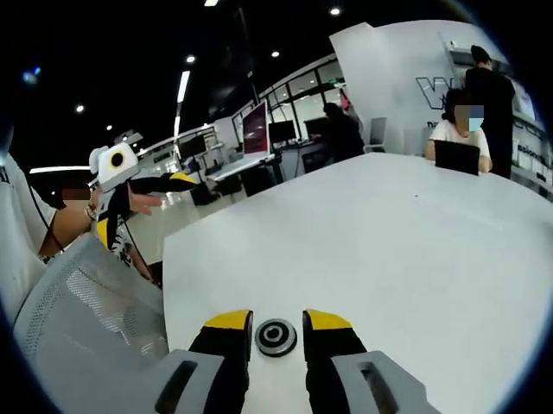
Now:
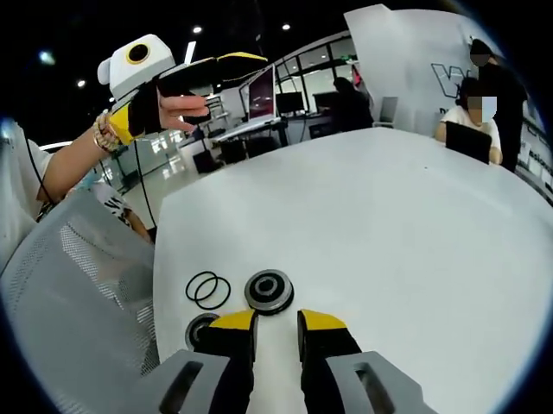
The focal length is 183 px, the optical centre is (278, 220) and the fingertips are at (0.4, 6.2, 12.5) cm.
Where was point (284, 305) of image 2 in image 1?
[289, 348]
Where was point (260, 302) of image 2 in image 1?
[268, 347]
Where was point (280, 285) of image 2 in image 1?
[285, 333]
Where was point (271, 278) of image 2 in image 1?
[277, 326]
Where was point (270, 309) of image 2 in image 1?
[277, 352]
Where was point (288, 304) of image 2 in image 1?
[292, 346]
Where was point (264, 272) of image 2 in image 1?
[271, 322]
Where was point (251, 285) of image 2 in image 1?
[260, 332]
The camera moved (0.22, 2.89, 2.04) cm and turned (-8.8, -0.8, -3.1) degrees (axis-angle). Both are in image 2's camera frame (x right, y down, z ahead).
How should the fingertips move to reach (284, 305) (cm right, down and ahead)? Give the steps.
Match in image 1: (289, 348)
Lens distortion: too large to triangulate
Depth: about 13.9 cm
Right of the camera: about 0.5 cm
Down from the camera: about 7.0 cm
From the fingertips = (right, down, depth) - fingertips = (0.5, 7.0, 13.9) - (0.4, 6.2, 12.5) = (0.1, 0.8, 1.4) cm
If I closed now, would that point be between the fingertips? maybe
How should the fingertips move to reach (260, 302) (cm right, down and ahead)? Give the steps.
Match in image 1: (268, 347)
Lens distortion: too large to triangulate
Depth: about 14.0 cm
Right of the camera: about -1.5 cm
Down from the camera: about 6.8 cm
From the fingertips = (right, down, depth) - fingertips = (-1.5, 6.8, 14.0) - (0.4, 6.2, 12.5) = (-1.9, 0.6, 1.5) cm
If I closed now, would that point be between the fingertips? maybe
